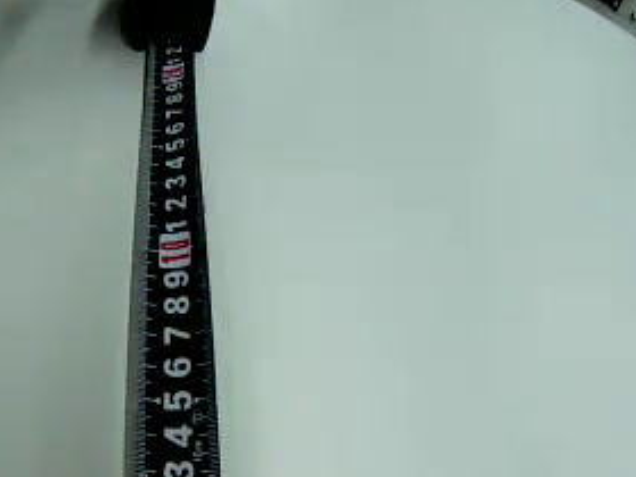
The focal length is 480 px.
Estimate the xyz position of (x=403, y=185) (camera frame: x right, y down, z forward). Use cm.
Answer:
(3.8, -2.4, 21.1)

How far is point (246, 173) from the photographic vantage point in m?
0.190

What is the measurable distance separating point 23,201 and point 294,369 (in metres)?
0.119

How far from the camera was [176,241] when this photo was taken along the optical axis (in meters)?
0.151

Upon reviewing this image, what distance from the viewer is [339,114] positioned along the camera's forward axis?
22.7cm

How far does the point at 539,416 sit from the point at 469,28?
0.946ft

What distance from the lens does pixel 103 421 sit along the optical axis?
12.3 centimetres

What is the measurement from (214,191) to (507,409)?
139 mm

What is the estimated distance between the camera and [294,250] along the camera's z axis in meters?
0.175

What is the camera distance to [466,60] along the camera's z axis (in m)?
0.303

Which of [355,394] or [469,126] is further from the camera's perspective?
[469,126]

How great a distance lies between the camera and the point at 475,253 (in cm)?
20.1

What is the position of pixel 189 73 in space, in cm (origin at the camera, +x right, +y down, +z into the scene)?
(-5.3, -7.6, 20.4)

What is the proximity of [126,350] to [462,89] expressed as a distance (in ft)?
0.790

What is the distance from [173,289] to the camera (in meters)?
0.141

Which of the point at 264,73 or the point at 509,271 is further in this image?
the point at 264,73

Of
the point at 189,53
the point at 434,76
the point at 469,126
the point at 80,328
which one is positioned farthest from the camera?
the point at 434,76
